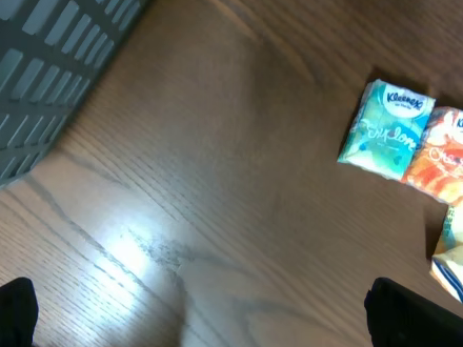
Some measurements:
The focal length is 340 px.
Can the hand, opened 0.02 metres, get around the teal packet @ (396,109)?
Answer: no
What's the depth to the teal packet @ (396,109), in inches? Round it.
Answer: roughly 11 inches
